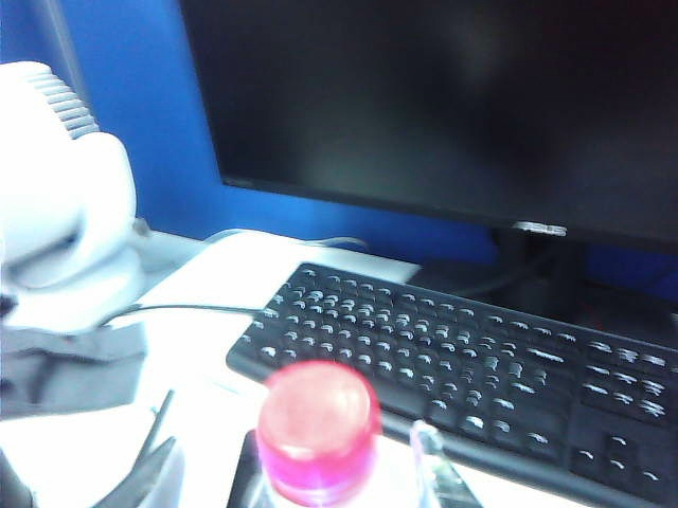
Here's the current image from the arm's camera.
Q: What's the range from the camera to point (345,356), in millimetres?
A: 423 millimetres.
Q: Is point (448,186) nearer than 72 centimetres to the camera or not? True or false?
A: True.
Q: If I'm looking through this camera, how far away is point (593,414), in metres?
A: 0.356 metres.
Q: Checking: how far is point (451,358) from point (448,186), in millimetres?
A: 144 millimetres.
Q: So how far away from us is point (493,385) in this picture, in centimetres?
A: 38.1 centimetres.
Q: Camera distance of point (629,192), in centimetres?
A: 32.8 centimetres.
